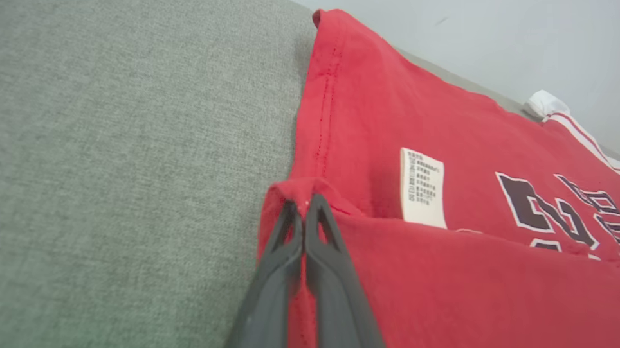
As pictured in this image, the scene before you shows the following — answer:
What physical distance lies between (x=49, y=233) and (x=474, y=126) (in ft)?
0.863

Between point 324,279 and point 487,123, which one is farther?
point 487,123

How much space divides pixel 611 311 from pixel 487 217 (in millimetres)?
84

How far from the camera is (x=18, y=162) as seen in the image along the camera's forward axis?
0.098m

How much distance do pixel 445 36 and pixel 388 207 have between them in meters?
0.428

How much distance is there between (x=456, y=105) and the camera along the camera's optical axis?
25.7 centimetres

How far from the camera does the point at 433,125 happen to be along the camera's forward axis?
21.6 cm

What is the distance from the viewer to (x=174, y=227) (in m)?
0.107

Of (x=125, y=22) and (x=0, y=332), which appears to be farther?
(x=125, y=22)

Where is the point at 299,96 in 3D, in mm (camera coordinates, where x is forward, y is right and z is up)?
(181, -6, 44)

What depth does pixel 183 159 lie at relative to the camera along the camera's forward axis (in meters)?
0.124

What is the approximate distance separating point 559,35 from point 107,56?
59.0cm

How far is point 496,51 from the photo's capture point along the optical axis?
49.2cm

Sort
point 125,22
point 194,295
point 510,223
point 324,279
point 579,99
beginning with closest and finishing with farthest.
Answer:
point 324,279, point 194,295, point 125,22, point 510,223, point 579,99

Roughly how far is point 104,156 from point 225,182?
1.76 inches

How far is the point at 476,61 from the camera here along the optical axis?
19.87 inches

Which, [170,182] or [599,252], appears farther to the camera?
[599,252]

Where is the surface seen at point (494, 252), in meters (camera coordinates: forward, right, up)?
(0.146, 0.088, -0.037)

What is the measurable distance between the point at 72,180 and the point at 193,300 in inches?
2.31

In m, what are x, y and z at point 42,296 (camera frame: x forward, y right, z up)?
(0.081, -0.076, -0.035)

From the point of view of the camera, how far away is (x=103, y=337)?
8.2 centimetres

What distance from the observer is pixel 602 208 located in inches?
10.02

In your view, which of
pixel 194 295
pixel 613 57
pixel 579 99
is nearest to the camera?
pixel 194 295
